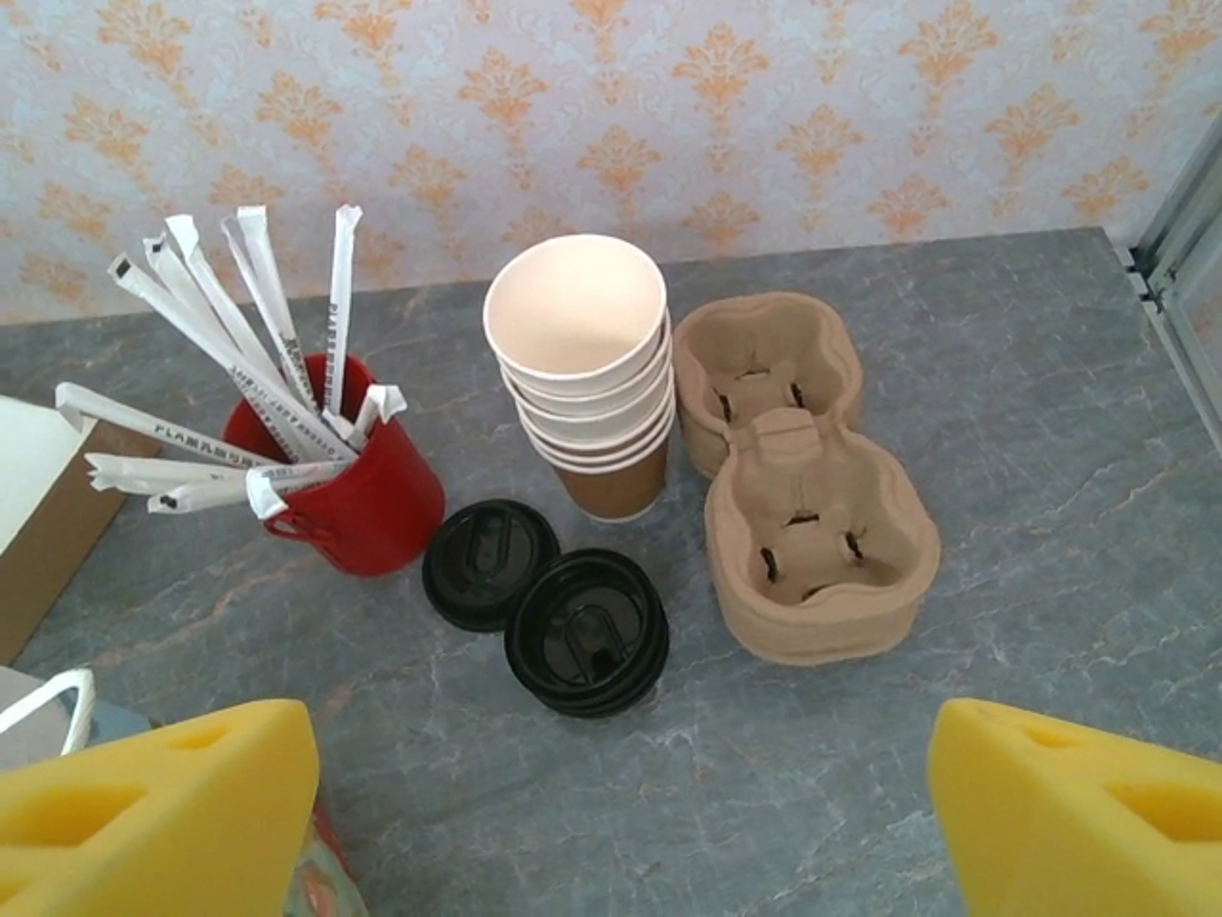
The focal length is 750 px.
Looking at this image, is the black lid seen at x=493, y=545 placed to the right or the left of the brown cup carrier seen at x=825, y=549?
Left
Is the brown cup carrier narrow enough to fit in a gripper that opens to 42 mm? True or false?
False
